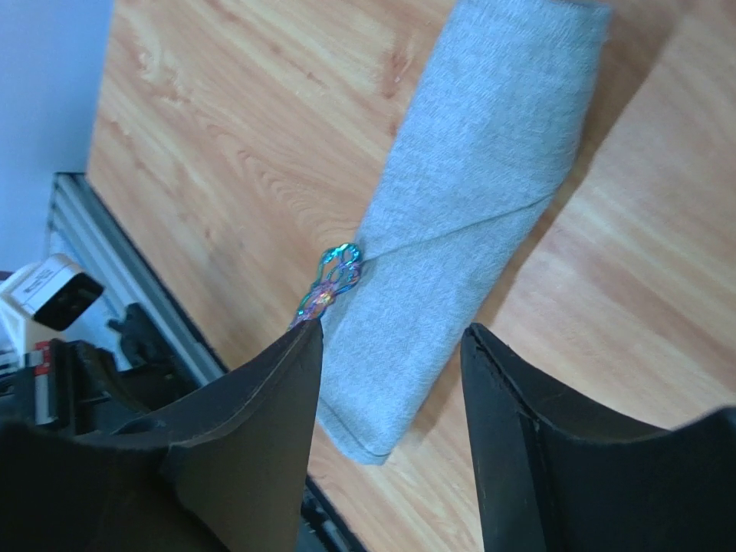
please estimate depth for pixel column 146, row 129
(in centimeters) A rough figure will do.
approximately 46 centimeters
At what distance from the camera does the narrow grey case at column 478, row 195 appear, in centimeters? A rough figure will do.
approximately 23 centimeters
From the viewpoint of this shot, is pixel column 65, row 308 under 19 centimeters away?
no
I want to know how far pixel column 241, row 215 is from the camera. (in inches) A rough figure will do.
approximately 15 inches
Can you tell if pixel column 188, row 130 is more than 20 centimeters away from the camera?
yes
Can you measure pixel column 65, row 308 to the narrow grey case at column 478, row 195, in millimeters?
approximately 286 millimeters
